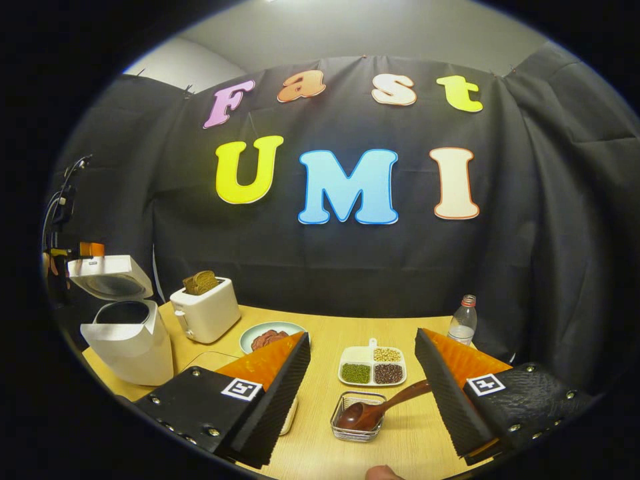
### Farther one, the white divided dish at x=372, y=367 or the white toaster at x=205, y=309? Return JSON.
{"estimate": "white toaster"}

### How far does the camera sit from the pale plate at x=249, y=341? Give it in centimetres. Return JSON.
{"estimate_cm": 53.2}

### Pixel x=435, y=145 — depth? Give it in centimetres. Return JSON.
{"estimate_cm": 62.8}

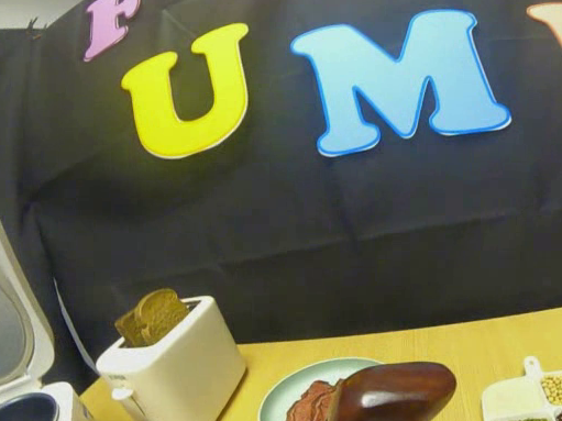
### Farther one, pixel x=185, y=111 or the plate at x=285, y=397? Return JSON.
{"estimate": "pixel x=185, y=111"}

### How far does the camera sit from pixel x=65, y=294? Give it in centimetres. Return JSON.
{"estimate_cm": 100.6}

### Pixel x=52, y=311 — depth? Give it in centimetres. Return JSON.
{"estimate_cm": 99.8}

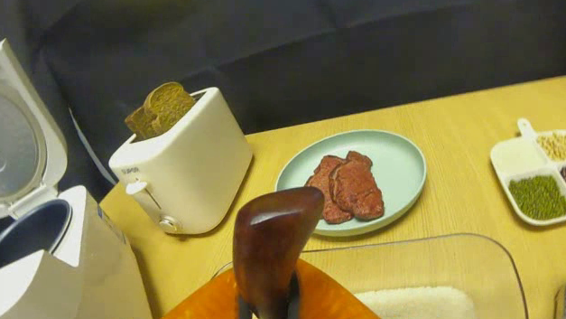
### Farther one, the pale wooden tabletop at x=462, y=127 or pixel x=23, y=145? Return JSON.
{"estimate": "pale wooden tabletop at x=462, y=127"}

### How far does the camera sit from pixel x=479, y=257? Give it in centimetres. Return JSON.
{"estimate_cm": 22.4}

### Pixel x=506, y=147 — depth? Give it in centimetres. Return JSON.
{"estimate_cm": 31.8}

